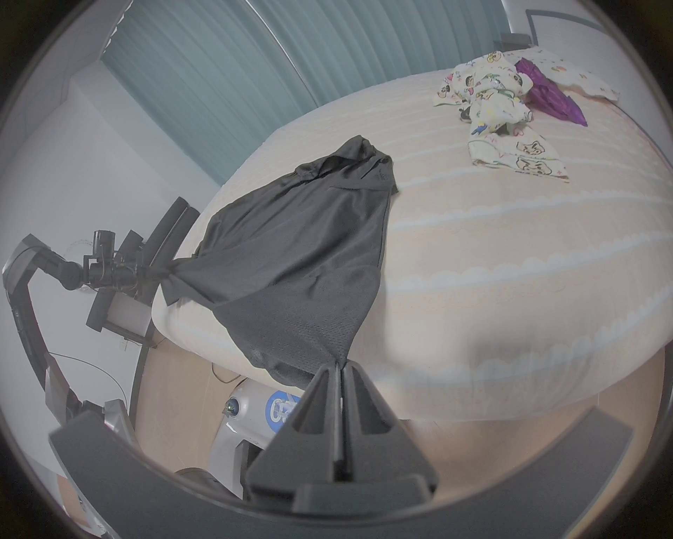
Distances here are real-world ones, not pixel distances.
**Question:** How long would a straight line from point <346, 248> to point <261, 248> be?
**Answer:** Approx. 13.7 cm

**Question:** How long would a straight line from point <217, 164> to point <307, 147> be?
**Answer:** Approx. 206.3 cm

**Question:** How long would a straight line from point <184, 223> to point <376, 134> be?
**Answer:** Approx. 231.3 cm

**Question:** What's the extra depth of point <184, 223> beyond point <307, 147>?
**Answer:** Approx. 121.0 cm

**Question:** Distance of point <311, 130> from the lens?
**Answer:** Approx. 61.1 cm

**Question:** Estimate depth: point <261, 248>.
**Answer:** Approx. 25.4 cm

